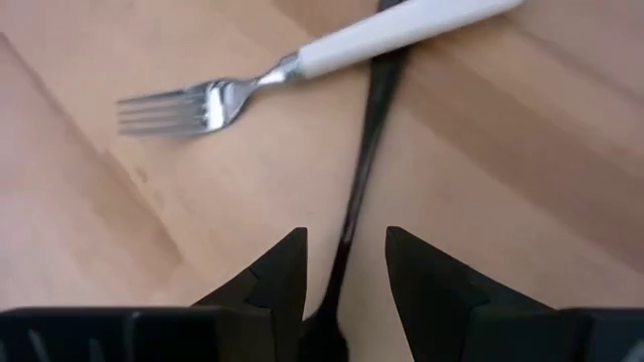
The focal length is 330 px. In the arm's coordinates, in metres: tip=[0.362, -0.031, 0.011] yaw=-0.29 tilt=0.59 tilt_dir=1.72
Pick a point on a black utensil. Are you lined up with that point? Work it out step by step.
Black utensil: at (323, 342)
Where the gripper would land: (359, 238)
Gap right in the picture: about -0.015 m
Gap up in the picture: about -0.039 m
Picture right, in the arm's axes = (cos(yaw), sin(yaw)) = (cos(-0.29), sin(-0.29)) = (0.958, -0.286)
Picture up, in the arm's axes = (-sin(yaw), cos(yaw)) = (0.286, 0.958)
Move = gap right * picture right + gap up * picture up = -0.015 * (0.958, -0.286) + (-0.039) * (0.286, 0.958) = (-0.026, -0.033) m
Target = tip + move = (0.362, -0.031) + (-0.026, -0.033) = (0.336, -0.064) m
Length of the move = sqrt((-0.026)^2 + (-0.033)^2) = 0.042 m
Lined up (within 0.02 m)? 0.042 >= 0.02, so no
